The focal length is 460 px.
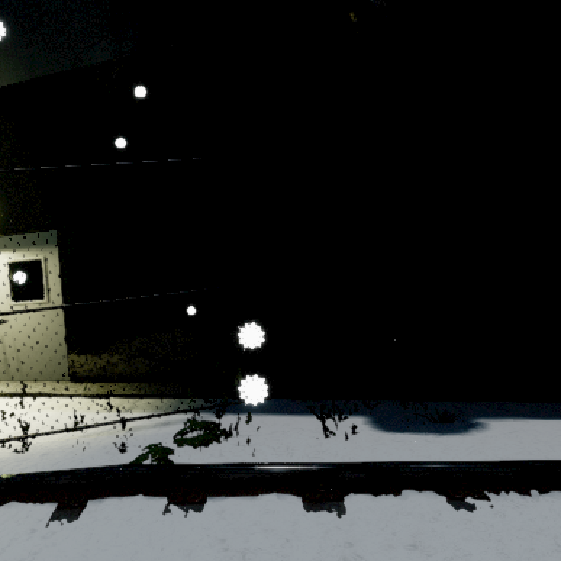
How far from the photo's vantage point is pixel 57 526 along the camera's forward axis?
3.05 m

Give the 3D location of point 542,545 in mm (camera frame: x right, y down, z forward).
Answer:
(1354, 1387, 2847)

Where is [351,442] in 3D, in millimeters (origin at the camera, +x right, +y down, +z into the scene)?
(553, 1344, 4195)

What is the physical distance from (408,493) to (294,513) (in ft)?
2.51

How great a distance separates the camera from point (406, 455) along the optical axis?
3.88 metres

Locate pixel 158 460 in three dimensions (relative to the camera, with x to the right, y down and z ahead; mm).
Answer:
(-983, 1392, 3677)

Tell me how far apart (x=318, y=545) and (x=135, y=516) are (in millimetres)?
1206

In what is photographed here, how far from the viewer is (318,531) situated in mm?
2980

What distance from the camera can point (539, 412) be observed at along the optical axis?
17.7 ft

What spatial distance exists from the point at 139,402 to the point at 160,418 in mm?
1037

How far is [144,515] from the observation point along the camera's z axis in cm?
314

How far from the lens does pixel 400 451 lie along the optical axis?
3972mm

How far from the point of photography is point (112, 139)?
6715 millimetres

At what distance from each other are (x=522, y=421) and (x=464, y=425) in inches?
23.9

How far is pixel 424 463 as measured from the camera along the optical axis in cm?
341

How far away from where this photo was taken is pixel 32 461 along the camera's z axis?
13.1 ft

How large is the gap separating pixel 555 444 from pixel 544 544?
136 cm
